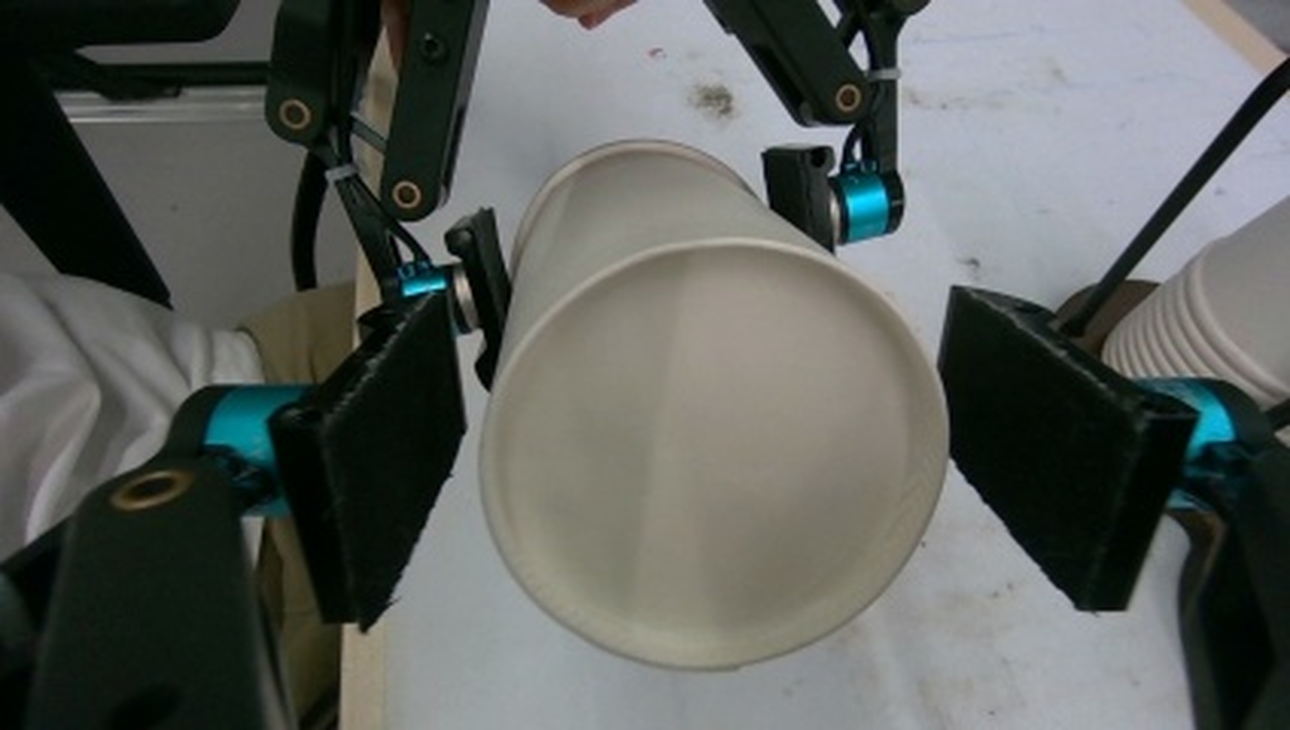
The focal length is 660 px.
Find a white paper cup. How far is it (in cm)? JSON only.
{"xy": [722, 539], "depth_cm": 8.8}
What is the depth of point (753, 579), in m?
0.090
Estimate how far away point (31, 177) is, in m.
0.356
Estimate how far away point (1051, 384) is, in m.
0.078
